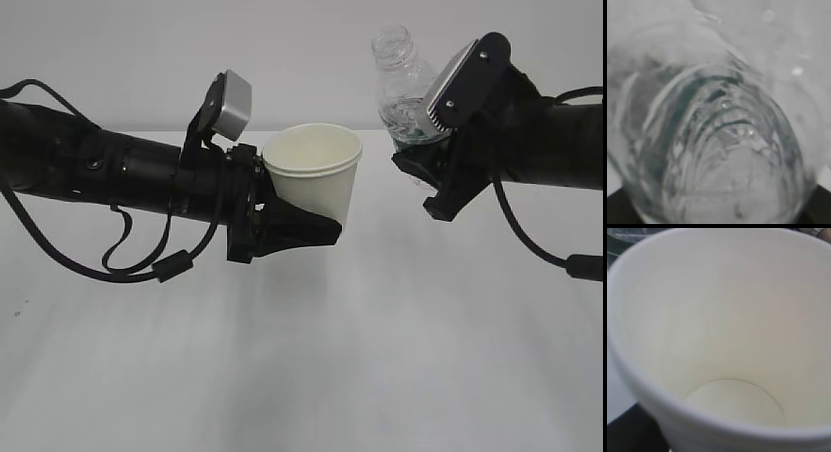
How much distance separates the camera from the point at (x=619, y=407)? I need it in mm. 299 mm
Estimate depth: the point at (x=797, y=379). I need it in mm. 120 mm
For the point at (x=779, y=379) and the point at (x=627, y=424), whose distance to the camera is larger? the point at (x=779, y=379)
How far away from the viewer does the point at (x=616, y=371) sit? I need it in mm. 340 mm
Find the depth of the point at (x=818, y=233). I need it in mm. 965 mm
